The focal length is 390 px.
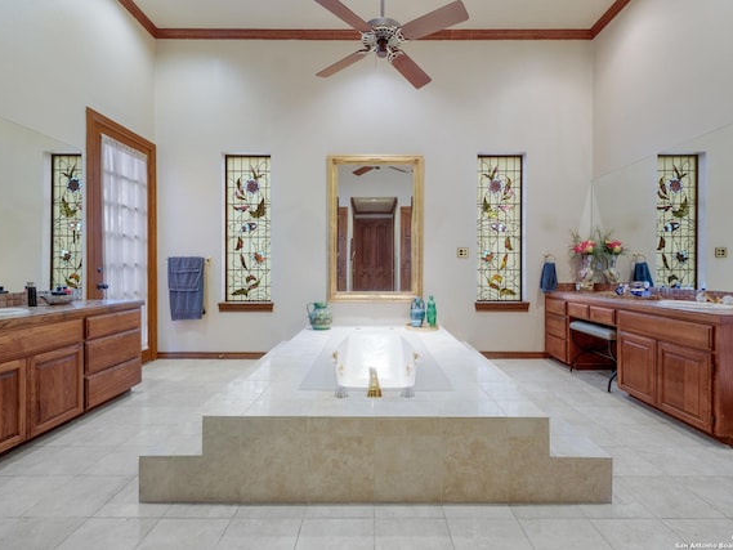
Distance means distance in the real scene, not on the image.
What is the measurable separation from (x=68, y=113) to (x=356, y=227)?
8.52 ft

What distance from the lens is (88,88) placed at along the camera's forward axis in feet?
11.0

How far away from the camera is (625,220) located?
12.3ft

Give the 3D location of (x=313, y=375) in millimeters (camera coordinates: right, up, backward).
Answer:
(-308, -587, -2317)

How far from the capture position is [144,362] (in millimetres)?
4148

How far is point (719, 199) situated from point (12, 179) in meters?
4.80

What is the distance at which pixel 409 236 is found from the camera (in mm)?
4258

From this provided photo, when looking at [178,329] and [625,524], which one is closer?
[625,524]

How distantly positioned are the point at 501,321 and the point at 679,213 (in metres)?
1.84

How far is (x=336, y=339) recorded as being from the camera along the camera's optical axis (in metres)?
3.43

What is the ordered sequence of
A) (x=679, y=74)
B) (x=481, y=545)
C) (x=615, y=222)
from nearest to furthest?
1. (x=481, y=545)
2. (x=679, y=74)
3. (x=615, y=222)

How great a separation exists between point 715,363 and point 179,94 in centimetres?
511

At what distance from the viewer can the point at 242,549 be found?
57.0 inches

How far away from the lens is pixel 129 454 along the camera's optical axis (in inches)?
87.2

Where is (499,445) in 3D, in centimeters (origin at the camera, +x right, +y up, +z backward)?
(57, -73, -169)

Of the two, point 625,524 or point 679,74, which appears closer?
point 625,524

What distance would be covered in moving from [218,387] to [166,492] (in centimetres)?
172

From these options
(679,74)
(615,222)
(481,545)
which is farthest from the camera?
(615,222)

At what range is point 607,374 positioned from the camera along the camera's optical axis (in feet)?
12.3

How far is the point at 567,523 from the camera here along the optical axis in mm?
1573

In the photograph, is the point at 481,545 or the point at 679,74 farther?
the point at 679,74

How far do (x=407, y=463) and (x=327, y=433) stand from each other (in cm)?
37

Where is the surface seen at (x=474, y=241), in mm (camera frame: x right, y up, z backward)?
(1172, 363, -4253)
